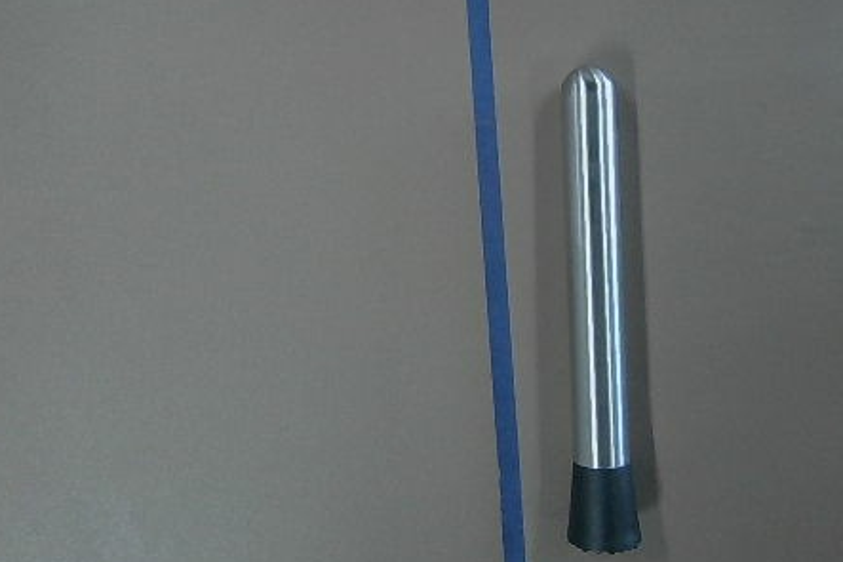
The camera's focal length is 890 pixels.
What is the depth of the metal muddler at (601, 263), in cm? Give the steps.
True span ≈ 20.8 cm
Endpoints: (599, 69), (604, 551)
Apparent span = √((604 − 599)² + (551 − 69)²) = 482 px
Depth = focal length × true span ÷ apparent span = 890 × 20.8 ÷ 482 = 38.4 cm
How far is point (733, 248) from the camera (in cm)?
40.3
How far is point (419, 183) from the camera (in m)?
0.405
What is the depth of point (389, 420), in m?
0.406
